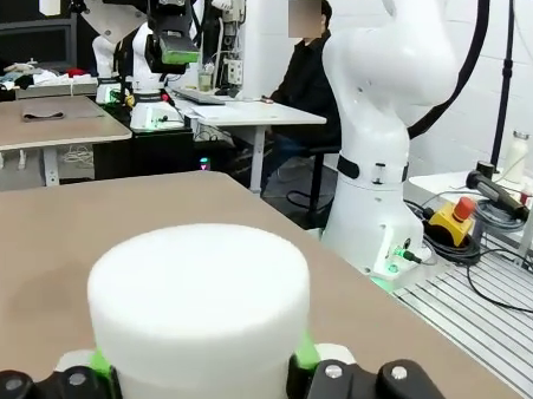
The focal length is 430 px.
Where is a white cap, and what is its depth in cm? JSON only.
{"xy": [199, 303], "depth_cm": 9.7}
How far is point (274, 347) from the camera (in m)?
0.096
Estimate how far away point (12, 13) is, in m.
3.581
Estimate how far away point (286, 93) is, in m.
2.291
